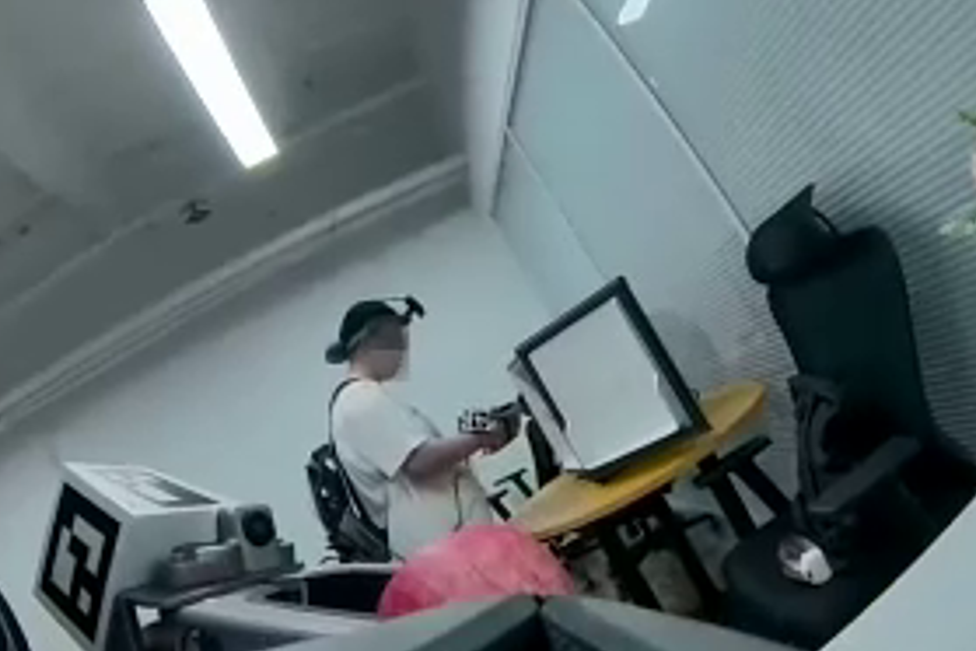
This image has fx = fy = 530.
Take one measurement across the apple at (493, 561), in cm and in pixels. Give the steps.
Physical size ~ 5.4 cm
Edge pixels: (392, 575), (551, 554)
Size in pixels = sqrt((551 - 392)**2 + (575 - 554)**2) = 160 px
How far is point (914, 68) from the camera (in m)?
0.841
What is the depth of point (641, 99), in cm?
167.1
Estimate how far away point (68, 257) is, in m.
3.294
